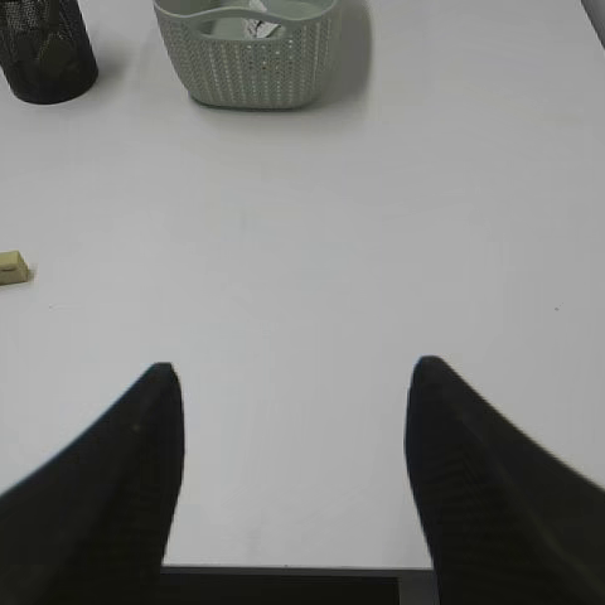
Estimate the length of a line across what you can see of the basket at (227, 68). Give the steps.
Actual size ≈ 13.4 cm
Opposite edges: (169, 54), (337, 54)
Size in pixels = 337 - 169 = 168 px
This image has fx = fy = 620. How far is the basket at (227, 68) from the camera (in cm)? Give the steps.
Depth = focal length · actual size / size in pixels = 620 · 13.4 / 168 = 49.5 cm
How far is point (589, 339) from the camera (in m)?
0.38
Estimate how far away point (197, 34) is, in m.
0.47
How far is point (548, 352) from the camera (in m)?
0.38
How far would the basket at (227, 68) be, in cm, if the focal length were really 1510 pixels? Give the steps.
Depth = focal length · actual size / size in pixels = 1510 · 13.4 / 168 = 120.4 cm
